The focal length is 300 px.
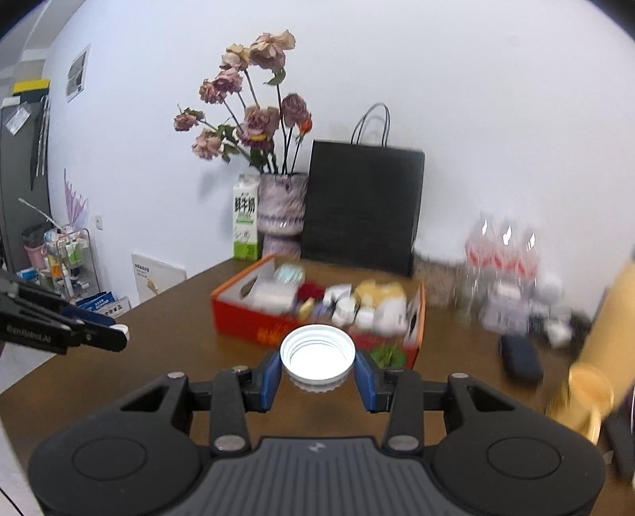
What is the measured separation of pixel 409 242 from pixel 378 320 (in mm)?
189

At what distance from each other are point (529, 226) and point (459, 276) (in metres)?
0.219

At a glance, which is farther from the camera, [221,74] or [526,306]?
[526,306]

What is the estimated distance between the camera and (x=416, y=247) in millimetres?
596

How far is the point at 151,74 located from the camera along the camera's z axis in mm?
811

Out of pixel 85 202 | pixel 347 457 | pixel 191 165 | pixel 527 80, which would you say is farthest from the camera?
pixel 85 202

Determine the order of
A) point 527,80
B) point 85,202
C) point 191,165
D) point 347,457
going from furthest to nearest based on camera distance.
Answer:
1. point 85,202
2. point 191,165
3. point 527,80
4. point 347,457

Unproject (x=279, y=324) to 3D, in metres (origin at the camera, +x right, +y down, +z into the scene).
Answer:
(-0.056, 0.054, 0.419)

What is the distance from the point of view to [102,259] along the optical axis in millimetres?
1396

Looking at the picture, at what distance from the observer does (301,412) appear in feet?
1.118

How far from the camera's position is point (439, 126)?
55.0cm

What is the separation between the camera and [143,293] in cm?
127.9

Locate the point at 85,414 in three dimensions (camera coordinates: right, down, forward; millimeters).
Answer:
(-306, 169, 271)

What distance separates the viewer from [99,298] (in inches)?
54.55

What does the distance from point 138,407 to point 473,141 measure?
0.703m

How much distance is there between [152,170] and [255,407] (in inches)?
47.02

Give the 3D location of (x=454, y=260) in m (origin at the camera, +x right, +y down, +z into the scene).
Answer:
(0.277, -0.052, 0.556)

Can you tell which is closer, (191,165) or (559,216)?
(559,216)

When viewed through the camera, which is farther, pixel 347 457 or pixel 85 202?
pixel 85 202

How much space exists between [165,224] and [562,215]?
4.226 ft

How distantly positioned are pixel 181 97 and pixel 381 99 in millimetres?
704

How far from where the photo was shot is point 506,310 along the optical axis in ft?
1.684

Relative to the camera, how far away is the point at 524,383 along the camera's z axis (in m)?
0.376
